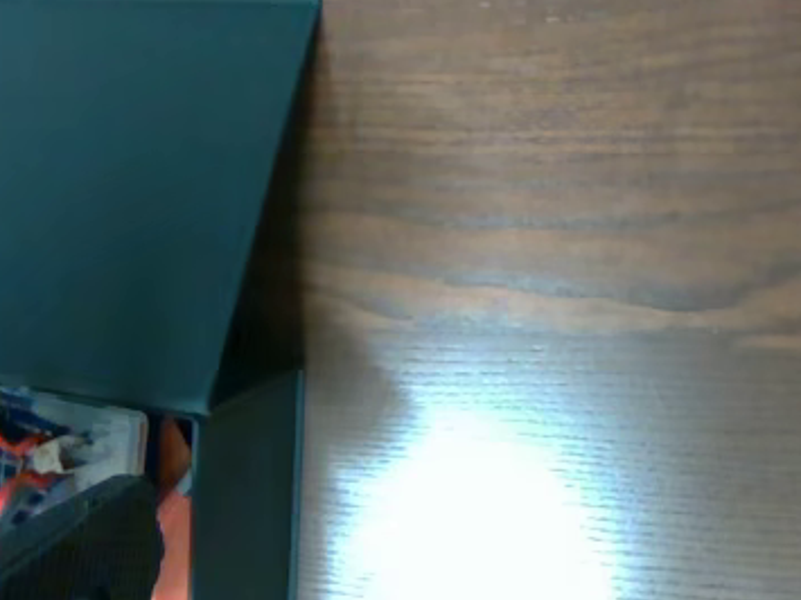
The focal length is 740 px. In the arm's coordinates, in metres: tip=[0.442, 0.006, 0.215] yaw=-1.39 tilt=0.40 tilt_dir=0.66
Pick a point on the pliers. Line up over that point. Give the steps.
Pliers: at (43, 452)
Spot straight below the gripper: (603, 310)
Offset right in the picture ≈ -0.263 m
Offset up in the picture ≈ -0.075 m
Picture right, in the arm's axes = (cos(yaw), sin(yaw)) = (cos(-1.39), sin(-1.39)) = (0.180, -0.984)
Picture up, in the arm's axes = (-sin(yaw), cos(yaw)) = (0.984, 0.180)
Move = offset right * picture right + offset up * picture up = -0.263 * (0.180, -0.984) + (-0.075) * (0.984, 0.180) = (-0.121, 0.245) m
Goal = tip + move = (0.442, 0.006) + (-0.121, 0.245) = (0.321, 0.251) m
Length of the move = sqrt((-0.121)^2 + 0.245^2) = 0.273 m
Lined up before the move (within 0.02 m)? 0.273 >= 0.02, so no
